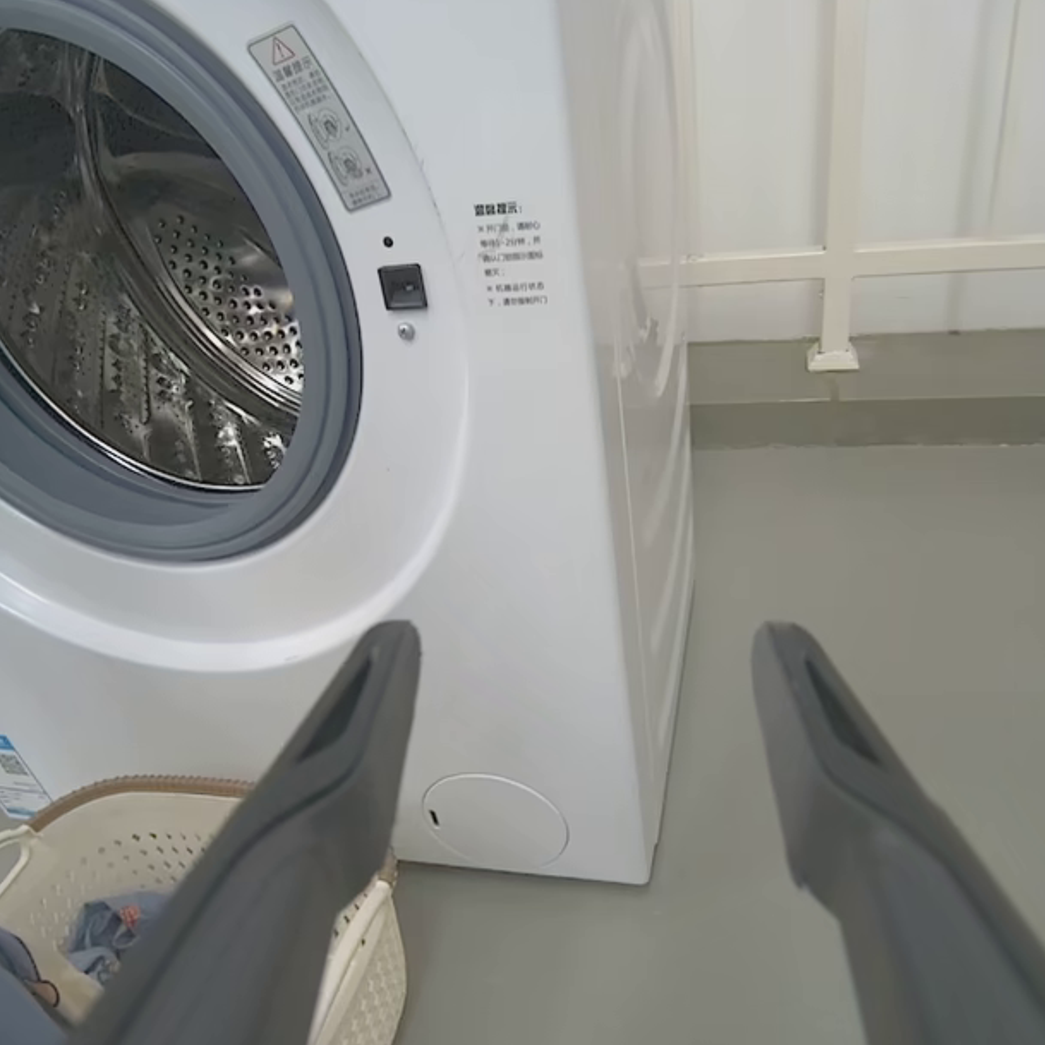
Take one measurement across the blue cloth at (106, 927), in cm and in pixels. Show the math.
Real size ~ 6.1 cm
Edges: (77, 968), (133, 892)
Size in pixels = sqrt((133 - 77)**2 + (968 - 892)**2) = 94 px
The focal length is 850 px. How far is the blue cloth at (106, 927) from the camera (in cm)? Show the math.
Distance = focal length * real size / size in pixels = 850 * 6.1 / 94 = 55.2 cm
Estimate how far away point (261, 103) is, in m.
0.375
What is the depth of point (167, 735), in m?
0.603
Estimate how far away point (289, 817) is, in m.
0.073
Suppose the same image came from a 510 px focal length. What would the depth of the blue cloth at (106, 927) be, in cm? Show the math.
Distance = focal length * real size / size in pixels = 510 * 6.1 / 94 = 33.1 cm
